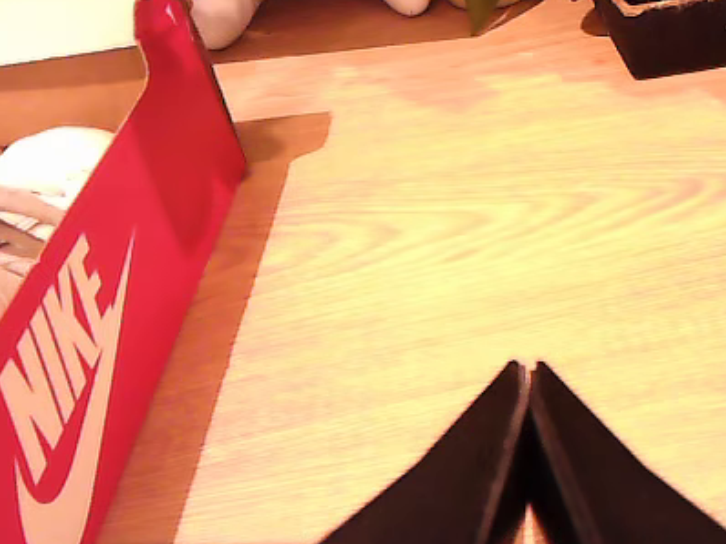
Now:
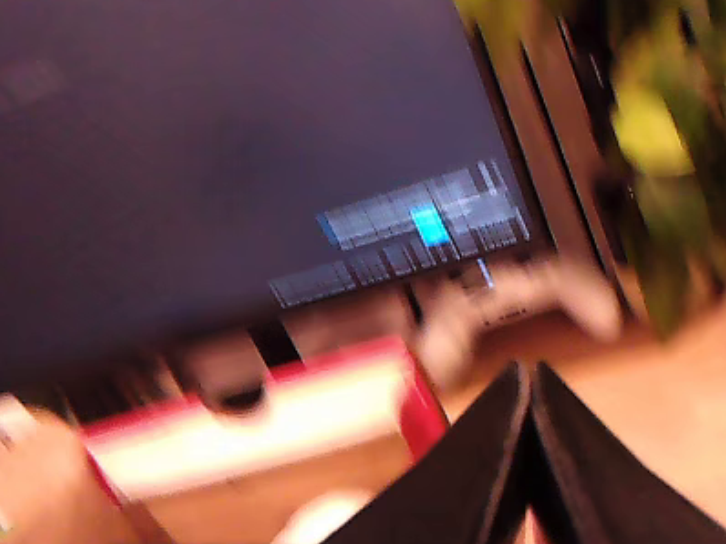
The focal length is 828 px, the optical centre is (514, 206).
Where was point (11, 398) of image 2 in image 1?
out of view
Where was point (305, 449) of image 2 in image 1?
[12, 56]
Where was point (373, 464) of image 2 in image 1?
[102, 86]
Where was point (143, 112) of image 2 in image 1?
out of view
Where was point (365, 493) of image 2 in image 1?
[93, 122]
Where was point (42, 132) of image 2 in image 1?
out of view
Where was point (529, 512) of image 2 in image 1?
on the gripper
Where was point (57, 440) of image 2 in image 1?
out of view
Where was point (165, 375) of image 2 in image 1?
out of view
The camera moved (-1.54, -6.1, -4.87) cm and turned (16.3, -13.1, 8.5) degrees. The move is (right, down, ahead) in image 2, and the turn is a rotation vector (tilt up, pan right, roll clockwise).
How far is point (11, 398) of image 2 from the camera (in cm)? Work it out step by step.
Same point in image 1: out of view, so can't triangulate
Estimated depth ≈ 60.5 cm
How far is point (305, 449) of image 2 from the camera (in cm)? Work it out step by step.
Same point in image 1: (12, 56)
Lens distortion: small
Corrected for the turn = (12, 56) rotated by (-16.3, 13.1, -8.5) degrees = (245, 352)
Parallax in y = 352 - 449 = -97 px
Pixels from centre = 352 - 206 = 146 px
Depth = (focal length * move down - pixels from centre * move ahead) / parallax = (828 * (-6.1) - 146 * (-4.87)) / (-97) = (-5050.8 - (-711.02)) / (-97) = -4339.78 / (-97) = 44.7 cm
